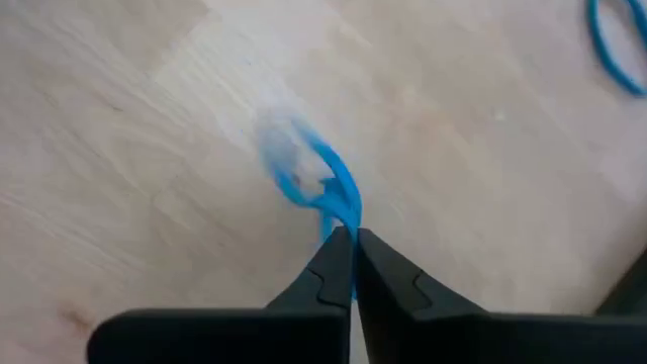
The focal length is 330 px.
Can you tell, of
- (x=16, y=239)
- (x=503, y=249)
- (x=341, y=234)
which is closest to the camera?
(x=341, y=234)

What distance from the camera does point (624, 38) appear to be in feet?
0.668

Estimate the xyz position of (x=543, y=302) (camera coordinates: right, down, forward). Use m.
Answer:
(0.133, 0.072, 0.199)

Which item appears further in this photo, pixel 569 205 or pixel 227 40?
pixel 569 205

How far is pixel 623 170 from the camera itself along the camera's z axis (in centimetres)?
20.5

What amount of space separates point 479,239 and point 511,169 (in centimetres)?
4.6

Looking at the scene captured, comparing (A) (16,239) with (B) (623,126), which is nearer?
(A) (16,239)

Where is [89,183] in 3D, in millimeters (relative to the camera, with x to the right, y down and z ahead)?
(-119, -1, 164)

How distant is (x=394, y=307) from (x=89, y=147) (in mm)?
171

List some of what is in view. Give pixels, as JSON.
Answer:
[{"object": "blue rubber band", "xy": [347, 192]}]

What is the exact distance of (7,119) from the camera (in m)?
0.158

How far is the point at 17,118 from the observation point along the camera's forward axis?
159 mm

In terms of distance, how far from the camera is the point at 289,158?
0.581ft

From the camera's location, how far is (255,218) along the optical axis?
6.89 inches

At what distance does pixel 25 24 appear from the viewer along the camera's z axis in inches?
6.24

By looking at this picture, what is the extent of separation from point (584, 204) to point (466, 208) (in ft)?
0.261

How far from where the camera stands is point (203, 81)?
0.170 metres

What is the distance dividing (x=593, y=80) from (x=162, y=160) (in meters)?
0.258
